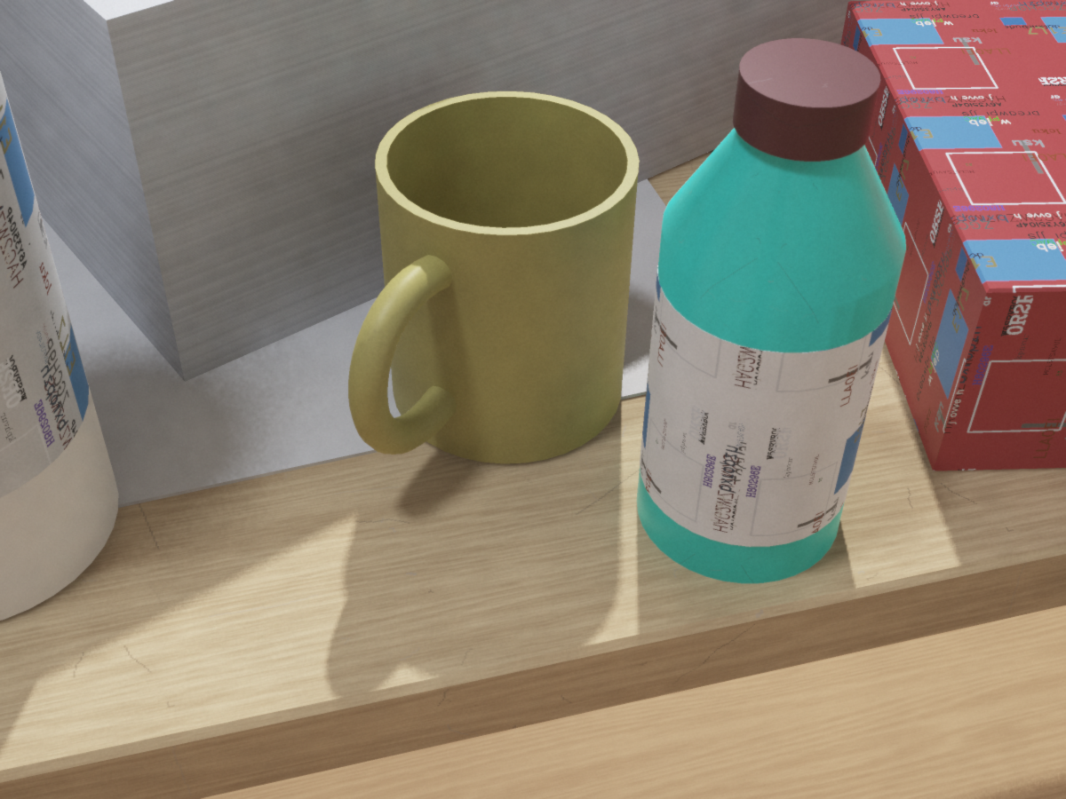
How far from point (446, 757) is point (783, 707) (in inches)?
11.64

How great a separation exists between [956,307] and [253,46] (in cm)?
20.4

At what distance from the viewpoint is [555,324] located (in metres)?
0.359

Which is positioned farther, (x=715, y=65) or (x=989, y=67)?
(x=715, y=65)

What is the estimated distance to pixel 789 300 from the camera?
0.296 meters

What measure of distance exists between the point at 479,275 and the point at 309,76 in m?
0.085

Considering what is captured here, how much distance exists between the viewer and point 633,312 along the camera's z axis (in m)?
0.443

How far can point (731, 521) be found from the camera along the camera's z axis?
34.5cm

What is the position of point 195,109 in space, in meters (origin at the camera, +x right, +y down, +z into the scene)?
(-0.091, -0.078, 0.364)

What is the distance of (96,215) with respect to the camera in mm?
418

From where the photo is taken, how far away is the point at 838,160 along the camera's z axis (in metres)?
0.291

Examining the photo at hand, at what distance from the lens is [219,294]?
1.328ft

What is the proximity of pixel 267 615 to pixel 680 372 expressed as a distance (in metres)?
0.124

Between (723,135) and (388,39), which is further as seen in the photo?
(723,135)

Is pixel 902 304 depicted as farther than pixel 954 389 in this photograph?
Yes

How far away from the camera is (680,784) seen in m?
1.119

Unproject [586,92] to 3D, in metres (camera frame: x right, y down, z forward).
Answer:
(0.018, -0.104, 0.456)
